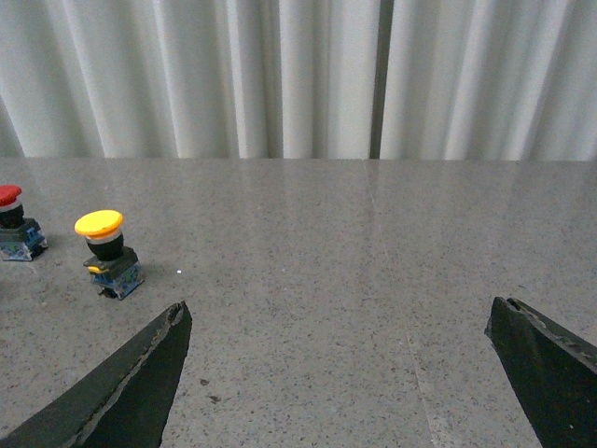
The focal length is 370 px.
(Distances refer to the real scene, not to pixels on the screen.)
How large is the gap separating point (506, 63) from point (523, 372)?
0.685 m

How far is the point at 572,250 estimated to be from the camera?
0.415m

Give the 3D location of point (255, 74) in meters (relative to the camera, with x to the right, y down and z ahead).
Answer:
(-0.075, -0.266, 0.637)

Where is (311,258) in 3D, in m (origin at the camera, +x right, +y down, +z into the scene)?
(0.013, 0.032, 0.403)

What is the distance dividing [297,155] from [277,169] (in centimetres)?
8.0

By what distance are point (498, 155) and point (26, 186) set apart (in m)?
0.813

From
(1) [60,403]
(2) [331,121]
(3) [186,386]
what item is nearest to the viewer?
(1) [60,403]

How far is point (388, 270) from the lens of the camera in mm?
384

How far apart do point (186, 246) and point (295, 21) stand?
40.4cm

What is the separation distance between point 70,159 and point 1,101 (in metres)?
0.149

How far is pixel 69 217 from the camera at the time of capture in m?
0.484

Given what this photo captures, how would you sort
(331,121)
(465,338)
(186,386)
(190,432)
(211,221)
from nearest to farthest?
1. (190,432)
2. (186,386)
3. (465,338)
4. (211,221)
5. (331,121)

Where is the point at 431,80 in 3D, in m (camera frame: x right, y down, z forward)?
(0.229, -0.255, 0.637)

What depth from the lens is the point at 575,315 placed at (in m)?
0.327

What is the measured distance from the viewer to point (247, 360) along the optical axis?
0.284 metres

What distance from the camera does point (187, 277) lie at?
0.374m

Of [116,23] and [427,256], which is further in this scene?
[116,23]

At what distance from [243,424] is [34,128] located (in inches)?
27.38

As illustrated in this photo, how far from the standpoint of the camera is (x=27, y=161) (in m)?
0.672

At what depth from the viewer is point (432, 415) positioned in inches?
9.66

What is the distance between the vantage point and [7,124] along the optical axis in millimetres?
685

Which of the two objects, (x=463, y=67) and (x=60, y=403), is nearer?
(x=60, y=403)
